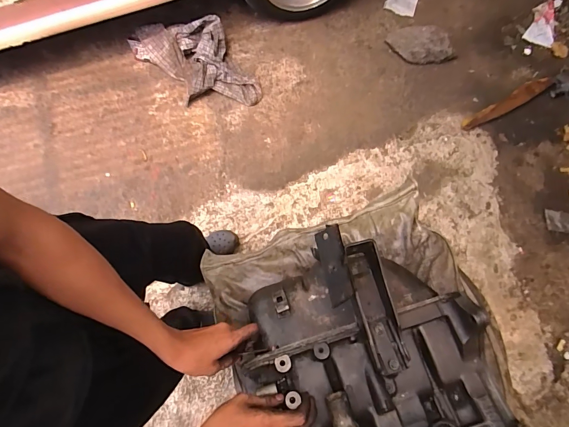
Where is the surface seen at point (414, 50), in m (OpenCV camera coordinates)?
(0.515, -0.644, 1.346)

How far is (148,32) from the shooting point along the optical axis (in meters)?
1.361

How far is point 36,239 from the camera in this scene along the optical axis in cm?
32.3

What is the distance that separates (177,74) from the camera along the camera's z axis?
1344 millimetres

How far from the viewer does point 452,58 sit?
4.589ft

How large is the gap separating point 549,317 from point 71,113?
1.926m

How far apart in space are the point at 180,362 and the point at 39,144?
4.021 feet

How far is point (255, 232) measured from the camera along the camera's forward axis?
1281 millimetres

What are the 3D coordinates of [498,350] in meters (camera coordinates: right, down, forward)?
(0.435, 0.279, 0.692)

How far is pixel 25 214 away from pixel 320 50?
135.1 centimetres

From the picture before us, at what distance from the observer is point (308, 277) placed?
0.604m

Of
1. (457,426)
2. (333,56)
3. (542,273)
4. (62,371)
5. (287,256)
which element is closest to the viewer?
(62,371)

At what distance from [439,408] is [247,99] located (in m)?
1.183

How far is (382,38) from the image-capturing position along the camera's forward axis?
4.771 feet

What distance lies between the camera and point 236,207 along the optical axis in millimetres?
1276

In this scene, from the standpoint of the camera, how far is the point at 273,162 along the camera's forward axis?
1305 mm

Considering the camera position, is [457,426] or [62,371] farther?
[457,426]

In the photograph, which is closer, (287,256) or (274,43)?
(287,256)

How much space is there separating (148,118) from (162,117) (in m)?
0.053

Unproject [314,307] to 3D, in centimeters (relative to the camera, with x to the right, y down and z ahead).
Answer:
(5.0, 15.6, 56.6)

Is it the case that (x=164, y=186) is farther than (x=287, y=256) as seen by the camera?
Yes

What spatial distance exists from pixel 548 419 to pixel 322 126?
1.291 metres

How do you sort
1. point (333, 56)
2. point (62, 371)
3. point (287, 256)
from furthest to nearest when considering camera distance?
point (333, 56)
point (287, 256)
point (62, 371)
